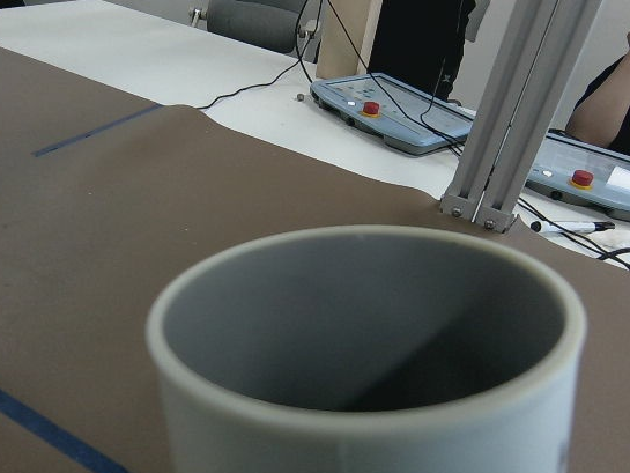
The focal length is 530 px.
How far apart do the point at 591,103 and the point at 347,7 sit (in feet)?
2.146

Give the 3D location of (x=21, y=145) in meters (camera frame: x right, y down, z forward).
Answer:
(-0.295, -0.092, 0.526)

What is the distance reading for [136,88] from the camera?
97.2cm

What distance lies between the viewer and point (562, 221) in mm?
798

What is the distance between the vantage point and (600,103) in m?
1.289

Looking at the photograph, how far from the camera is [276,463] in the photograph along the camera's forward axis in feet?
0.260

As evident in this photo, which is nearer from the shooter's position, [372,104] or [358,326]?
[358,326]

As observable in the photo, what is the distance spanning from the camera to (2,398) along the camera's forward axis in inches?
11.45

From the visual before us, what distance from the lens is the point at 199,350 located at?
4.51 inches

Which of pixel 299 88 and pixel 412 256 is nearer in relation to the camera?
pixel 412 256

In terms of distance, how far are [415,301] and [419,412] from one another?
66 millimetres

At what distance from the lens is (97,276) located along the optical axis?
0.386 metres

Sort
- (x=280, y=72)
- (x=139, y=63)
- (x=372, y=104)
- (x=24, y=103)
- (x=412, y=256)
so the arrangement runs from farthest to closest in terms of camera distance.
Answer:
(x=280, y=72) → (x=139, y=63) → (x=372, y=104) → (x=24, y=103) → (x=412, y=256)

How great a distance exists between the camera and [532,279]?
0.109 metres

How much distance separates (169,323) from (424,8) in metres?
1.439

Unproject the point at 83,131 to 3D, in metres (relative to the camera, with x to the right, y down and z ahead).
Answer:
(-0.253, -0.115, 0.574)

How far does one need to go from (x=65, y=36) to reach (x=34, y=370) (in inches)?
41.72

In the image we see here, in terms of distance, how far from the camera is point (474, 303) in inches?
4.91

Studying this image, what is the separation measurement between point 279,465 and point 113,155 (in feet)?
1.690

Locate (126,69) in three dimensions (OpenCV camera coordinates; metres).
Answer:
(-0.375, -0.331, 1.043)

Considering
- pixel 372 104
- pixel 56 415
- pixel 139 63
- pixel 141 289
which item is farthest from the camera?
pixel 139 63

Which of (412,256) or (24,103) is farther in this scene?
(24,103)

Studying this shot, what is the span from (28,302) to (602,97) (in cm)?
133.6
